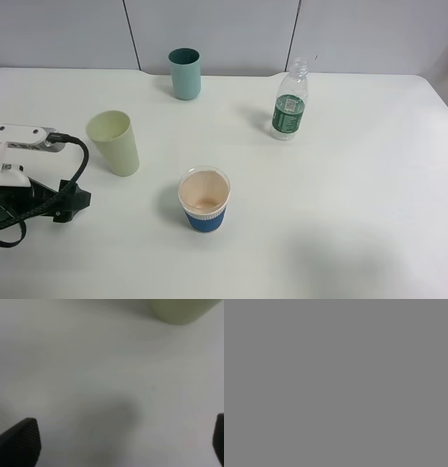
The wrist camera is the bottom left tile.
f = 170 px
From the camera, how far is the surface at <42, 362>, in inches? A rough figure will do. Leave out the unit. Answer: 6
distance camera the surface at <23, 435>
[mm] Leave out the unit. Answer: 84
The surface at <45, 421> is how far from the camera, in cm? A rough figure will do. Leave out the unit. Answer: 14
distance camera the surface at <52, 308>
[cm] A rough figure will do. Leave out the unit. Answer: 16
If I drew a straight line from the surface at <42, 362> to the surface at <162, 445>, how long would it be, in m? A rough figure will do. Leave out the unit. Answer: 0.12
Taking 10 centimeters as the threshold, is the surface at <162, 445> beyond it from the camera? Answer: Yep.
